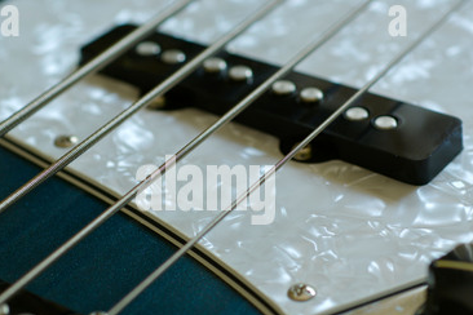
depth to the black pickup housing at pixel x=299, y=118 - 29.4 cm
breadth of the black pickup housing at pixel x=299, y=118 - 1.7 cm
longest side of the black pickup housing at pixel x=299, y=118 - 8.6 cm
